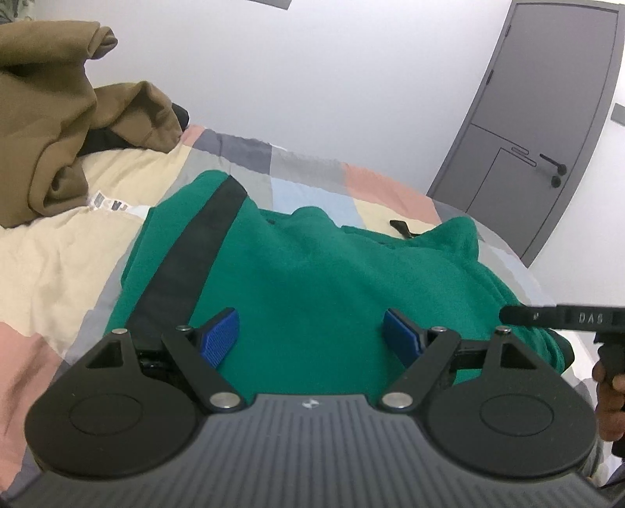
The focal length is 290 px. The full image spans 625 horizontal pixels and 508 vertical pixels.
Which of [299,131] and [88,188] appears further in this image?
[299,131]

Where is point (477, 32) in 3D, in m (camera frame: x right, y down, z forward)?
(0.997, -1.343, 1.181)

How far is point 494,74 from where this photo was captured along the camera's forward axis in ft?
4.09

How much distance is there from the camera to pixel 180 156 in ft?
1.49

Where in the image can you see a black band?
(195,250)

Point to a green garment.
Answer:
(313,266)

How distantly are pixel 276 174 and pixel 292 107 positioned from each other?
3.321 ft

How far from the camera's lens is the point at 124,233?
0.879 feet

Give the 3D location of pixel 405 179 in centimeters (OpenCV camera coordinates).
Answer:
(56.3, -44.8, 170.9)

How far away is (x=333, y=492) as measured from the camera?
3.5 centimetres

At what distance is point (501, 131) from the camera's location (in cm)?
124.8

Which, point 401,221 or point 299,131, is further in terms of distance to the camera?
point 299,131

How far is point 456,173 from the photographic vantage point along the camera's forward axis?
1.55 metres

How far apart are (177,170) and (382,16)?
1425 millimetres

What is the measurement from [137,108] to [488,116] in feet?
5.53

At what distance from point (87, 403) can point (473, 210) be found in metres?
1.68

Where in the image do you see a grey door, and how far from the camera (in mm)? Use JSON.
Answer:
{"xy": [539, 129], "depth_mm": 1032}

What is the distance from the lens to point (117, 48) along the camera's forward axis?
3.057 ft

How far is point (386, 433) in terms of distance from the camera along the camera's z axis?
4.9 cm

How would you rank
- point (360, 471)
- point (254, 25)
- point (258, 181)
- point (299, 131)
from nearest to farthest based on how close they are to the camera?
point (360, 471)
point (258, 181)
point (254, 25)
point (299, 131)
